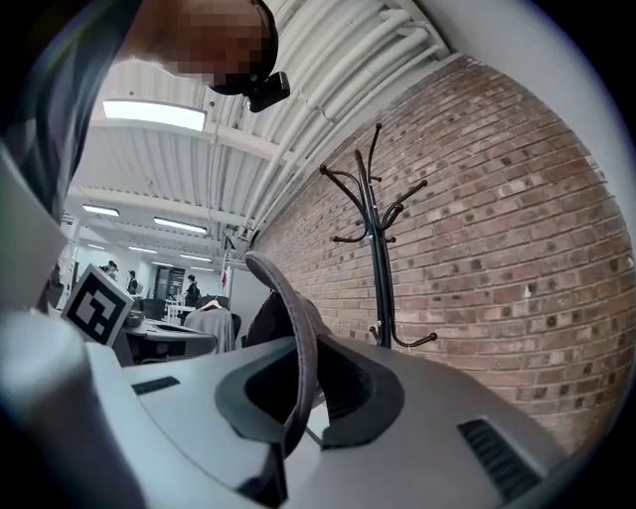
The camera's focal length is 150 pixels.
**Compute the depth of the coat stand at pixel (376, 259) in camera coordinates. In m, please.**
about 0.445 m

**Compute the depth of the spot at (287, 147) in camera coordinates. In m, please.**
about 1.263 m

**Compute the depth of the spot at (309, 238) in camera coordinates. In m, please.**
about 1.420 m

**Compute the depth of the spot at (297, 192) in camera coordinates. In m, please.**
about 1.911 m

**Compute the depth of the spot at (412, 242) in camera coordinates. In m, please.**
about 0.642 m

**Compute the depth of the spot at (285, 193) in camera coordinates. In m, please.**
about 1.938 m

